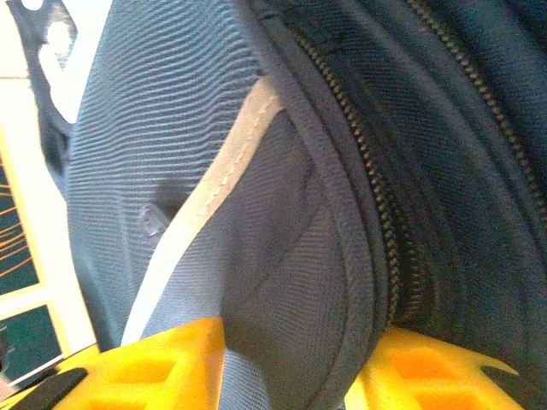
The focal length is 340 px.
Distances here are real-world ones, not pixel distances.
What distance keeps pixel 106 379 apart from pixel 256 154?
0.054 m

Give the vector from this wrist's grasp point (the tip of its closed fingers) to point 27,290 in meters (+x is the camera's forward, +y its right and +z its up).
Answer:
(0.545, -0.471, -0.123)

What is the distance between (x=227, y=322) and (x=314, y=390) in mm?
29

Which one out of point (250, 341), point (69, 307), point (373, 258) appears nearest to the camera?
point (373, 258)

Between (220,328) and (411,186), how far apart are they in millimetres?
59

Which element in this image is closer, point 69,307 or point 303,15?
point 303,15

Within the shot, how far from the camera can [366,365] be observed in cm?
6.6

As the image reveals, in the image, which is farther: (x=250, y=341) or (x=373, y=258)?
(x=250, y=341)

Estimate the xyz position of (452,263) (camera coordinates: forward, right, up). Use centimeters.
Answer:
(7.3, 3.9, -1.2)

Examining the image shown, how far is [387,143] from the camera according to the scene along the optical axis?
2.82 inches

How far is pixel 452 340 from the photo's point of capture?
0.250 feet

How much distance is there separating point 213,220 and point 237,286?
19 millimetres

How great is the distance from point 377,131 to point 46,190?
0.774 m

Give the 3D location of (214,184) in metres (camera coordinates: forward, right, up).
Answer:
(0.088, -0.015, 0.006)

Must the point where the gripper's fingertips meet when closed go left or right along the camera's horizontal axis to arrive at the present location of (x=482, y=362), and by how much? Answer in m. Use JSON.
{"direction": "right", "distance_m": 0.038}

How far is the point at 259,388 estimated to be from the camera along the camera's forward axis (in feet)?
0.287

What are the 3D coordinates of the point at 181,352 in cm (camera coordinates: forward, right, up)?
(7.0, -1.9, -3.0)

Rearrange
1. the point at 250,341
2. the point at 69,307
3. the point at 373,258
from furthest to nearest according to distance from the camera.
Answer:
the point at 69,307, the point at 250,341, the point at 373,258

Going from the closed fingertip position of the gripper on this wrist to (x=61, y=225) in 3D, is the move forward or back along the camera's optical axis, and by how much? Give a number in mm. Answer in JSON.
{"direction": "forward", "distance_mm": 589}

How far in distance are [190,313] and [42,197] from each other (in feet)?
2.353

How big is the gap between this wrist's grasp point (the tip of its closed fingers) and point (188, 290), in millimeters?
31

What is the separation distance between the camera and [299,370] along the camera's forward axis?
7.7 centimetres

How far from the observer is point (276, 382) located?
83mm

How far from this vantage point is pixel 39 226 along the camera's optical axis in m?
0.662

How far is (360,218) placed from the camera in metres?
0.066

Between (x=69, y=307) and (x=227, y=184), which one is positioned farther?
(x=69, y=307)

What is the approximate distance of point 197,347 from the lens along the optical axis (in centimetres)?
7.2
